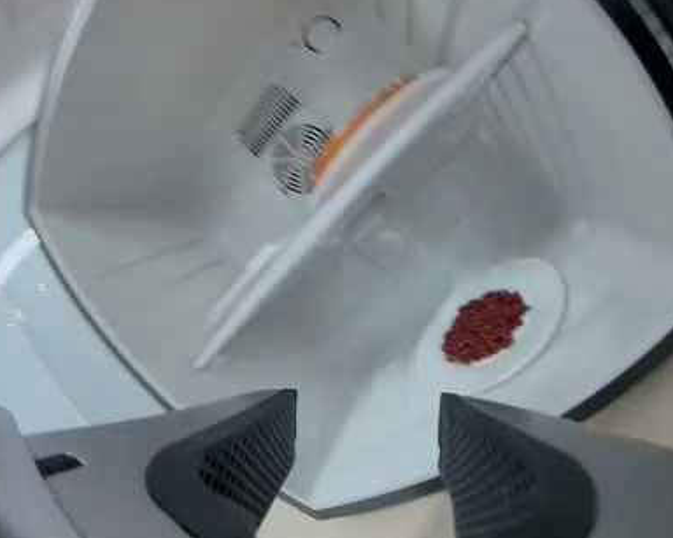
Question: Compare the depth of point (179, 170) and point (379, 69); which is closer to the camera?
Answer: point (379, 69)

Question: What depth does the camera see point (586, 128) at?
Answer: 10.9 centimeters

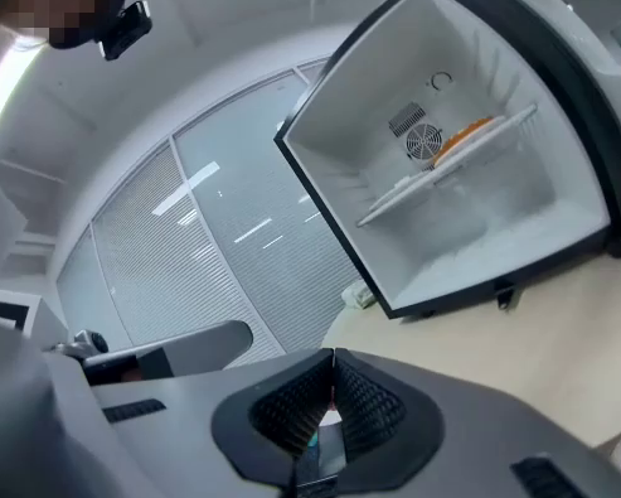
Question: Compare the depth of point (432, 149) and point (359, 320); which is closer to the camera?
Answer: point (432, 149)

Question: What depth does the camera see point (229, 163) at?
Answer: 120.8 centimeters

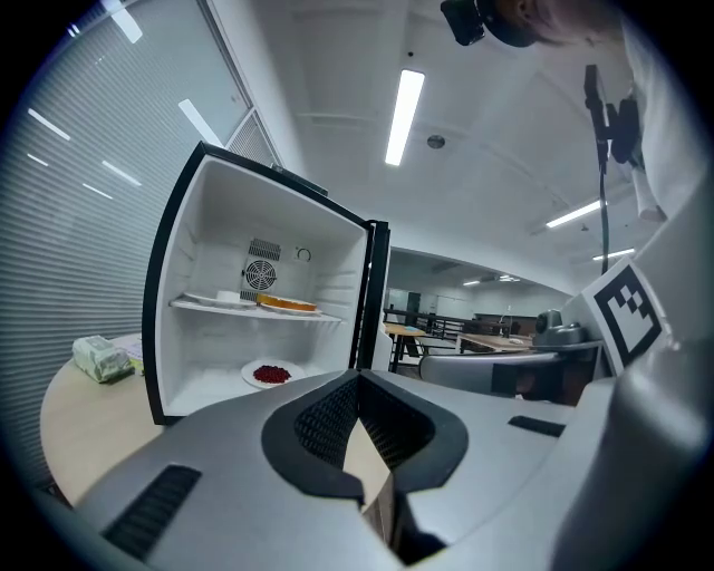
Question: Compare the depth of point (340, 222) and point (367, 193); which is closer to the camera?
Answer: point (340, 222)

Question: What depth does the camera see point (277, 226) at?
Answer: 43.0 centimeters

